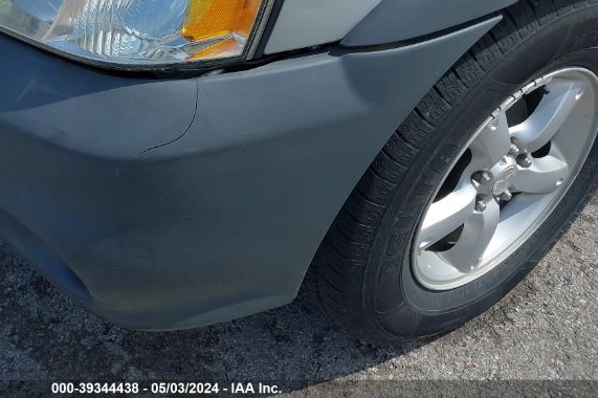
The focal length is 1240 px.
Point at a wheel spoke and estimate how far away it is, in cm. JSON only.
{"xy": [549, 114], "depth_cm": 203.7}
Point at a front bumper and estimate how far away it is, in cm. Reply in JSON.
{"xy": [135, 151], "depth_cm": 158.0}
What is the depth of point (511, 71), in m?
1.77
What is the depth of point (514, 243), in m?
2.18
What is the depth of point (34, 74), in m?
1.65
